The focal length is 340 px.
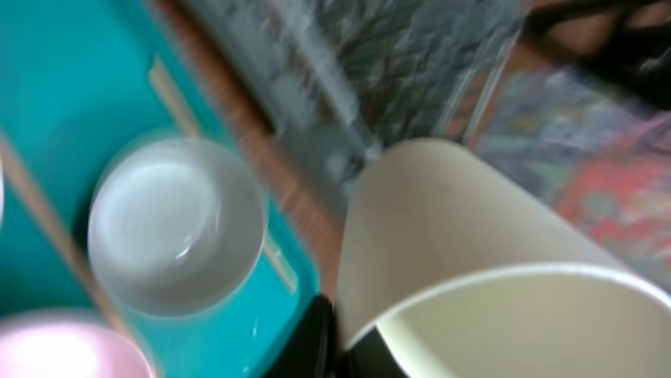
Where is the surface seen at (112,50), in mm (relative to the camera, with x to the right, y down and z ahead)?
(-153, -95, 231)

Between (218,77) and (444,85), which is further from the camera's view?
(444,85)

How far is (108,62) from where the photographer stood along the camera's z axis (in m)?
0.229

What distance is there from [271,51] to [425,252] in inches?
8.75

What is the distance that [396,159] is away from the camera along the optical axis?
12.0cm

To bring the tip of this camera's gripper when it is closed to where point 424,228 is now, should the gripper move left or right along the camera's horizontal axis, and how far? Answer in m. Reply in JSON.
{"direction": "right", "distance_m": 0.020}

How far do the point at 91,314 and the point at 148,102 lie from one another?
0.152m

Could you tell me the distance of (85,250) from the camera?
22.2 cm

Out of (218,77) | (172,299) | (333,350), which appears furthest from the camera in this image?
(218,77)

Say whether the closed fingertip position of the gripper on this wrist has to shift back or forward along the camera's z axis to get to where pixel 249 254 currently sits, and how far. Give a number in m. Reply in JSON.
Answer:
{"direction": "forward", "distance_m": 0.174}

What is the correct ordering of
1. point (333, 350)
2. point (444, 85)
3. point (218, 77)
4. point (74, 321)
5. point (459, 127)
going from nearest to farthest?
1. point (333, 350)
2. point (74, 321)
3. point (218, 77)
4. point (459, 127)
5. point (444, 85)

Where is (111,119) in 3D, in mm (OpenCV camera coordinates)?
(-154, -49, 232)

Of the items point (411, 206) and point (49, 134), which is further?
point (49, 134)

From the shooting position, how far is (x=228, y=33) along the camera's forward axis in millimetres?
249

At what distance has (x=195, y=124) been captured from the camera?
0.889 ft

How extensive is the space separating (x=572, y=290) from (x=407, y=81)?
1.332 feet

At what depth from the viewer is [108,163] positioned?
231mm

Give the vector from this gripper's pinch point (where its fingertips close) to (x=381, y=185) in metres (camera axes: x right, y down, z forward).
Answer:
(0.015, -0.035, 0.013)

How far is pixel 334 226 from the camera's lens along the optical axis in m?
0.404

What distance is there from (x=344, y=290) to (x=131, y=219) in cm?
21.4

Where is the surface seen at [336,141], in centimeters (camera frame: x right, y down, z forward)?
(-0.1, -4.1, 28.6)

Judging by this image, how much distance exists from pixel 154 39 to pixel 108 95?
52mm

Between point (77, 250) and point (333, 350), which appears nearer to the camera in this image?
point (333, 350)

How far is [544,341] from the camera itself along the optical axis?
98 millimetres

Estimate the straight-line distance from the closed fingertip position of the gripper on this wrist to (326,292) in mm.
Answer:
316

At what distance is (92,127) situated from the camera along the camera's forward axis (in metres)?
0.224

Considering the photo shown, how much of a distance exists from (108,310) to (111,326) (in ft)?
0.038
